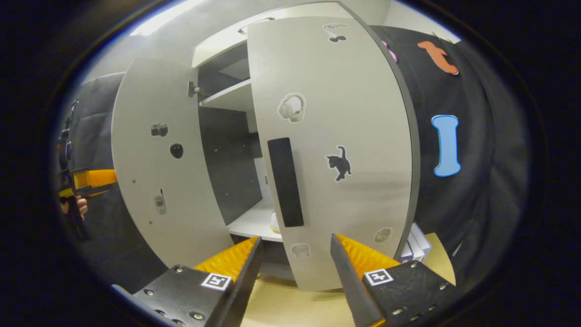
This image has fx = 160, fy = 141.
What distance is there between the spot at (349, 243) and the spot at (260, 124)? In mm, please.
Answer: 239 mm
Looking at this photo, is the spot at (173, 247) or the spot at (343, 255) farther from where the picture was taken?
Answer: the spot at (173, 247)
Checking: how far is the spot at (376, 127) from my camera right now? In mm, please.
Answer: 224 mm
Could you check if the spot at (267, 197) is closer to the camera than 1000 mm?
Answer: yep
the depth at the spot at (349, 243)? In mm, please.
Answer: 114 mm
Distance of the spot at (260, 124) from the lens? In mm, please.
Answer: 262 mm
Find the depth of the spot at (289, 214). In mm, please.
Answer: 256 mm
